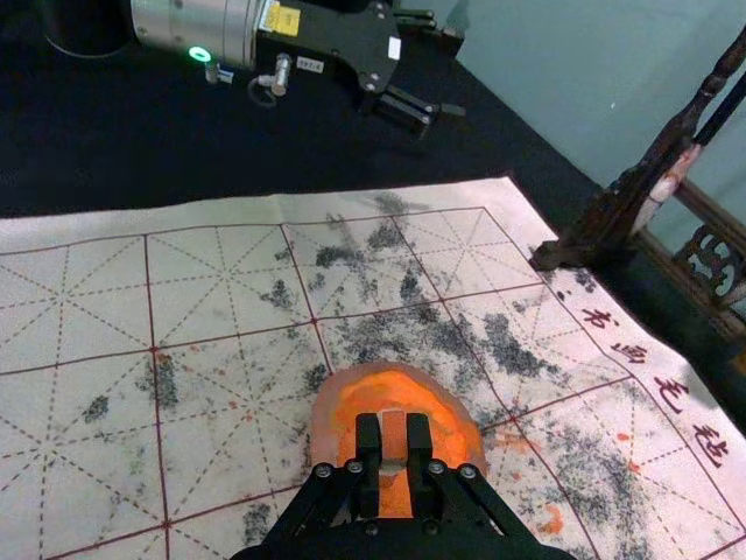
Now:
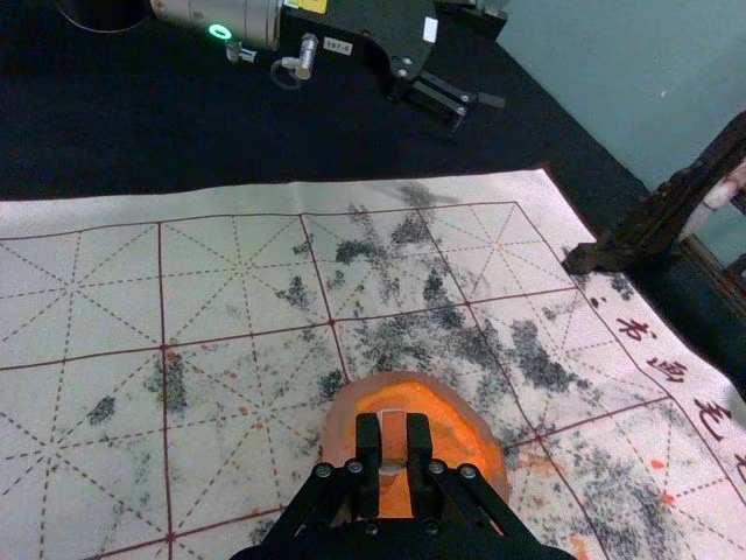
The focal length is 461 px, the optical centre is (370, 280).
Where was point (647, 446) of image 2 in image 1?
[613, 421]
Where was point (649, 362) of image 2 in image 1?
[613, 347]
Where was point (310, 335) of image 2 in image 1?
[294, 333]
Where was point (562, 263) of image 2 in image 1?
[529, 261]
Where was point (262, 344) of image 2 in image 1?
[249, 343]
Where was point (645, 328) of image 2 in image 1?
[608, 317]
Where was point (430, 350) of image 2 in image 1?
[408, 343]
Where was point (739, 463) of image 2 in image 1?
[697, 433]
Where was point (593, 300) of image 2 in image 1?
[559, 293]
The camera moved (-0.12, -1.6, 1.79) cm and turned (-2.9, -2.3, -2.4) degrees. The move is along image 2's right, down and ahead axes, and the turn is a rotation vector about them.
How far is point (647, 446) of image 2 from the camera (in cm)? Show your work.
In image 1: (613, 421)
Lens distortion: small
With the camera's turn undone = (613, 421) rotated by (2.9, 2.3, 2.4) degrees = (628, 409)
Shift in y = 409 - 446 = -37 px
Pixels from centre = 409 - 280 = 129 px
Depth = (focal length * move down - pixels from centre * move ahead) / shift = (461 * (-1.6) - 129 * 1.79) / (-37) = (-737.6 - 230.91) / (-37) = -968.51 / (-37) = 26.2 cm
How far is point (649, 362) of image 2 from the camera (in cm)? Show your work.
In image 1: (613, 347)
Lens distortion: small
With the camera's turn undone = (613, 347) rotated by (2.9, 2.3, 2.4) degrees = (633, 335)
Shift in y = 335 - 362 = -27 px
Pixels from centre = 335 - 280 = 55 px
Depth = (focal length * move down - pixels from centre * move ahead) / shift = (461 * (-1.6) - 55 * 1.79) / (-27) = (-737.6 - 98.45) / (-27) = -836.05 / (-27) = 31.0 cm
